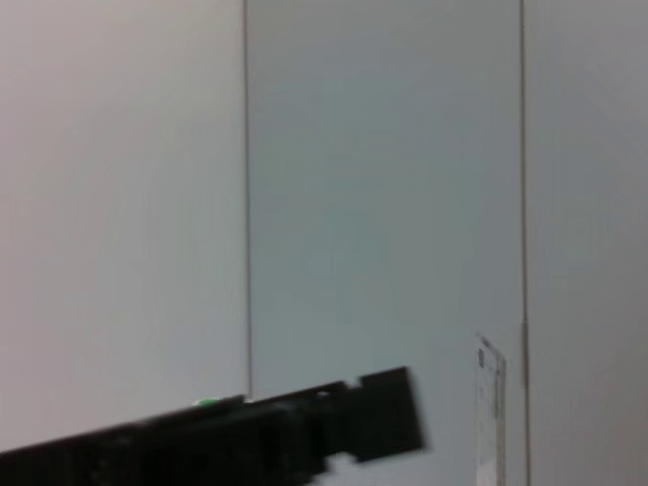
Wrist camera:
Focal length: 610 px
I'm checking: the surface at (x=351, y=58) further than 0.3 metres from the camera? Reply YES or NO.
YES

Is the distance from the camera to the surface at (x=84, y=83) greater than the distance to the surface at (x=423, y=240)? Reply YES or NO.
YES

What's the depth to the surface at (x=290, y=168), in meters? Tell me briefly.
Approximately 0.73 metres.

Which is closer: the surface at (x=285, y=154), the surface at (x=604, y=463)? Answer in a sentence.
It's the surface at (x=604, y=463).

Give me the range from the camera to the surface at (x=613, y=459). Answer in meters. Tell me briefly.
Estimated at 0.43 metres.

